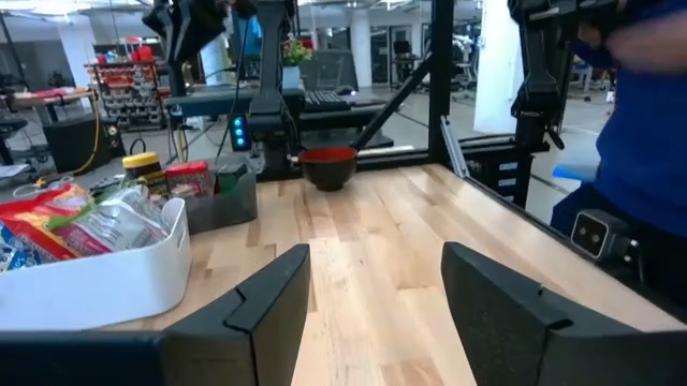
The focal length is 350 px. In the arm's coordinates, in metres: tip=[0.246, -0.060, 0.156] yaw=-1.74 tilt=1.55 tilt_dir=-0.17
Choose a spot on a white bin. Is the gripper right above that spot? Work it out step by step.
White bin: pixel (89, 293)
Going straight down, the gripper lands: below the image
Gap right in the image ~ -0.264 m
Gap up in the image ~ 0.178 m
Image right, in the arm's axes = (cos(yaw), sin(yaw)) = (cos(-1.74), sin(-1.74)) = (-0.168, -0.986)
Image up, in the arm's axes = (-sin(yaw), cos(yaw)) = (0.986, -0.168)
Move = gap right * image right + gap up * image up = -0.264 * (-0.168, -0.986) + 0.178 * (0.986, -0.168) = (0.220, 0.230) m
Goal = tip + move = (0.246, -0.060) + (0.220, 0.230) = (0.466, 0.170) m
Length of the move = sqrt(0.220**2 + 0.230**2) = 0.318 m
Lined up (within 0.02 m)? 0.318 >= 0.02, so no
